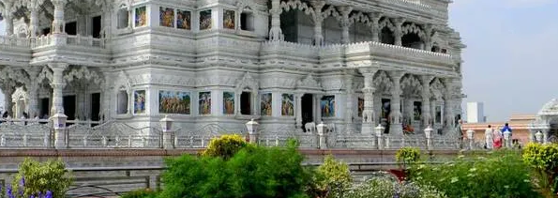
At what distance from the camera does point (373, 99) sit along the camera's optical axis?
4386 cm

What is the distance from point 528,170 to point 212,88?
22.1 meters

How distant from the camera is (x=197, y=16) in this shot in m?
39.9

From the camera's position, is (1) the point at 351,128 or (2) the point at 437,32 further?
(2) the point at 437,32

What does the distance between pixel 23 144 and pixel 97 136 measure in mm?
4207

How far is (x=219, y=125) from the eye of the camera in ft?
123

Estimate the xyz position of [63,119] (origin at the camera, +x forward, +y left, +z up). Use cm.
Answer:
(2438, 646, -62)

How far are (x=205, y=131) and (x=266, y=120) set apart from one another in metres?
4.57

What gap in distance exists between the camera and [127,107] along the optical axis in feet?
126

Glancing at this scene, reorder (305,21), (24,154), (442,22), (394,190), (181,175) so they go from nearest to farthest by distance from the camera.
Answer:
(181,175) < (394,190) < (24,154) < (305,21) < (442,22)

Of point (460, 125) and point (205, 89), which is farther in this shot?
point (460, 125)

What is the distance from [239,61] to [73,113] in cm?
904

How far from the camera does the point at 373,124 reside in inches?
1634

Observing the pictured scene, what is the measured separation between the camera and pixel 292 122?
4042cm

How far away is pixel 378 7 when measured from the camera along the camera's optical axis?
157ft

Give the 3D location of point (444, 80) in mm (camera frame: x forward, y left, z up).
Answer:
(48249, -9540, 1080)

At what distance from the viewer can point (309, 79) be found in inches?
1634

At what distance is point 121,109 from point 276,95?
7458 millimetres

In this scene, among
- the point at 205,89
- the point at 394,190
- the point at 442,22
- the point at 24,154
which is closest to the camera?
the point at 394,190

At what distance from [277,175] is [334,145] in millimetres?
21337

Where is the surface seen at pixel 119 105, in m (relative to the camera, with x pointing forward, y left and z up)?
(38.45, 7.51, -0.31)

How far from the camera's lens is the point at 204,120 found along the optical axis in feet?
125

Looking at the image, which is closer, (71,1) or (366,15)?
(71,1)
